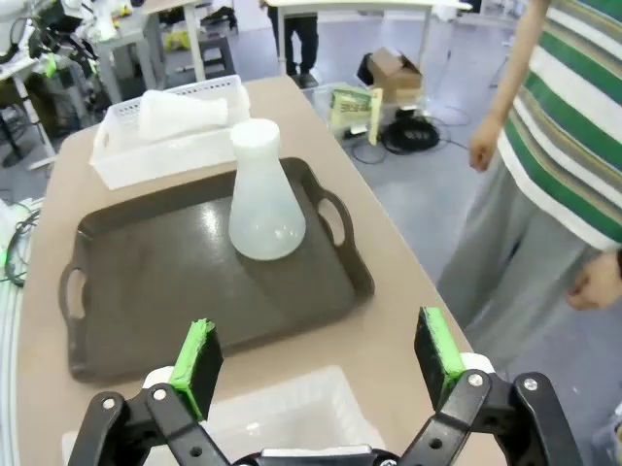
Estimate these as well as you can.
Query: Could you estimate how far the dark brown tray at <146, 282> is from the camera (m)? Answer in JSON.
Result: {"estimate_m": 0.44}
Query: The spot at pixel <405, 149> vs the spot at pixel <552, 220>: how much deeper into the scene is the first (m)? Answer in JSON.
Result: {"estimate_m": 1.54}
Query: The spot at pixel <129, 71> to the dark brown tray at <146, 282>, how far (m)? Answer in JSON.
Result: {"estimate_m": 2.59}
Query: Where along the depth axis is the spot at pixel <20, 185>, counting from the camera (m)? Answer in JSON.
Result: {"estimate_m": 2.06}
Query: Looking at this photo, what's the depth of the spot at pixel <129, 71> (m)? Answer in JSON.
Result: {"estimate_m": 2.27}
